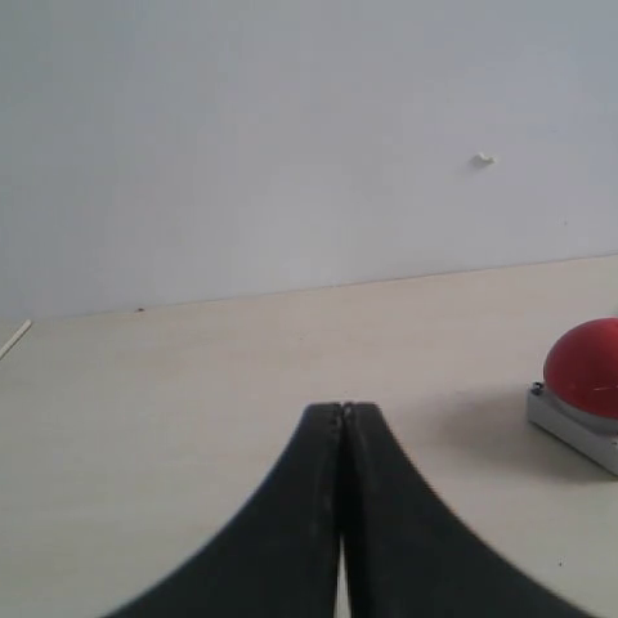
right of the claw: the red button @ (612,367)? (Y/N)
Y
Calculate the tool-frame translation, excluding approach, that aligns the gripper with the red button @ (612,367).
right 17.0 cm, then down 12.0 cm
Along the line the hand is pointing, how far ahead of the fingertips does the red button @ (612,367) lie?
25.6 cm
